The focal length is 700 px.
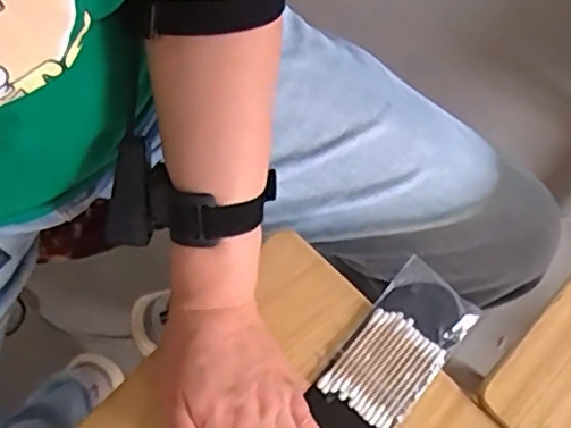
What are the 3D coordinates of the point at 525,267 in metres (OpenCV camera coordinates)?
(0.210, 0.047, 0.624)

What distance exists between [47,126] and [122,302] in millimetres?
608

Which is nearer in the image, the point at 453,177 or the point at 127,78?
the point at 127,78

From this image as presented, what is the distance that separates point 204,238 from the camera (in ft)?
1.408

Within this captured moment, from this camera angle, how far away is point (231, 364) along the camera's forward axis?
449 millimetres

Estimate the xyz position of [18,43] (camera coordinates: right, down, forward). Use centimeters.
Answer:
(-12.5, -8.0, 32.2)

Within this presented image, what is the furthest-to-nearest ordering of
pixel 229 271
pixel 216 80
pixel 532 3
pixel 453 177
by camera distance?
pixel 532 3 → pixel 453 177 → pixel 229 271 → pixel 216 80

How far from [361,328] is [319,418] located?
70 millimetres

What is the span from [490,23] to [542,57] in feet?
0.361

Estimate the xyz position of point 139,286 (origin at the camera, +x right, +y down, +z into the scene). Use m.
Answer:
(-0.207, 0.103, 0.988)

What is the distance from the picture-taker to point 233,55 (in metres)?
0.394

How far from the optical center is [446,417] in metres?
0.498

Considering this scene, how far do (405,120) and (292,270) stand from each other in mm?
164

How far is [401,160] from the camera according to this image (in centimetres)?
56.5

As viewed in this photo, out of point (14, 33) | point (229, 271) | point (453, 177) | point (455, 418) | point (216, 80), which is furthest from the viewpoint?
point (453, 177)

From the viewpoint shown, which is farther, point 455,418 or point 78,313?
point 78,313

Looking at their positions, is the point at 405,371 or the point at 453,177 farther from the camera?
the point at 453,177

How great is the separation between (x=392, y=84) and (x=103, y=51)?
265 millimetres

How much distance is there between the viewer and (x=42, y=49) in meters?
0.335

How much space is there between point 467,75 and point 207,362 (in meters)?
0.940

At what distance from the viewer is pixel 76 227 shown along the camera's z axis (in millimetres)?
599

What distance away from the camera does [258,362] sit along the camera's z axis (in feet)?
1.529

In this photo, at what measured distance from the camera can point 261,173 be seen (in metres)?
0.441
